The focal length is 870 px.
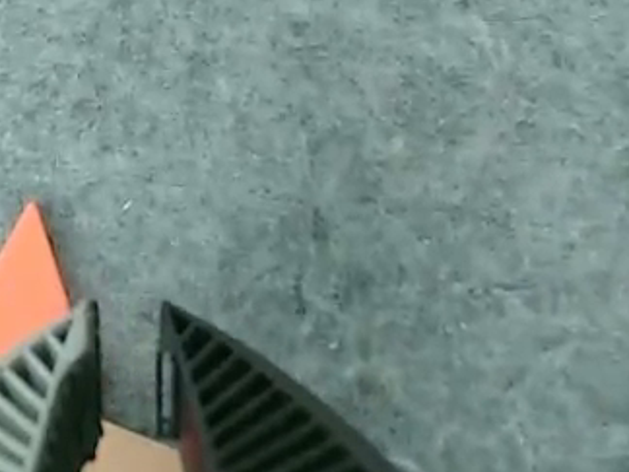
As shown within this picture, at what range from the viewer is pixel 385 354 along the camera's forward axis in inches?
8.12

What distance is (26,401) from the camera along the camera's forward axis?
0.104 metres

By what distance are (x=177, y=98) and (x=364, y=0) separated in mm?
60

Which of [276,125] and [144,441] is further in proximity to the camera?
[276,125]

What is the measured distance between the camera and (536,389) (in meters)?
0.213

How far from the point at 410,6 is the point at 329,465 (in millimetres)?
168

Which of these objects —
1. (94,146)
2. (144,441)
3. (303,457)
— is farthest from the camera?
(94,146)

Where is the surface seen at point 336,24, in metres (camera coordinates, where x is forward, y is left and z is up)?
(0.234, -0.006, 0.056)

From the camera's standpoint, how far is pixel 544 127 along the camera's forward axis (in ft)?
0.782

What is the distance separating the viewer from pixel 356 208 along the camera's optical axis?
0.712 ft

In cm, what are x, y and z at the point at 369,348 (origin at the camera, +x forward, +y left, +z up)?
(20.6, -1.2, -2.6)

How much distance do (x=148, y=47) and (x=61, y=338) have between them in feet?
0.382

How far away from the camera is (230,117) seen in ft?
0.712

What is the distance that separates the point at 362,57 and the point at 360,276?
2.37 inches

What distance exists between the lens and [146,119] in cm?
21.1

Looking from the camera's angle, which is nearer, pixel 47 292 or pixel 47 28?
pixel 47 292

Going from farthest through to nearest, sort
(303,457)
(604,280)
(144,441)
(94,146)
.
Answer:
(604,280)
(94,146)
(144,441)
(303,457)

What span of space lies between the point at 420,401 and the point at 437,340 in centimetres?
1.5

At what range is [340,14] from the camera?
9.26 inches

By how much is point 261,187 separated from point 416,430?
0.066 m

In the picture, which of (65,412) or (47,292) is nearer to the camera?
(65,412)

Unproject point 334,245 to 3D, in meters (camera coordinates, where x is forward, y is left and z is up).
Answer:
(0.212, -0.005, -0.002)

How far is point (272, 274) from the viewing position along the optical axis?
0.675 ft
